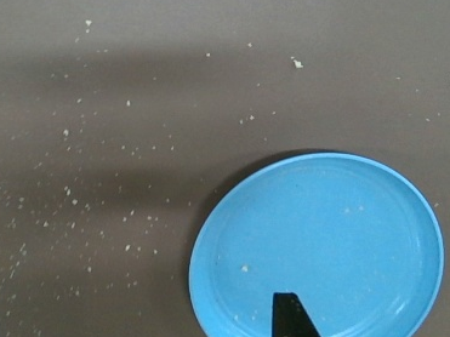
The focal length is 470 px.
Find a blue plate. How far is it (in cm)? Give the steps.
Pixel: (329, 228)
Edges: (190, 284), (441, 239)
Apparent size = sqrt((441 - 190)**2 + (284 - 239)**2) = 255 px
True size ~ 19.6 cm
Distance = focal length * true size / apparent size = 470 * 19.6 / 255 = 36.1 cm
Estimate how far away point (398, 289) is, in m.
0.381
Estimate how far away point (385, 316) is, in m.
0.386
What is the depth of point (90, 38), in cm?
33.8
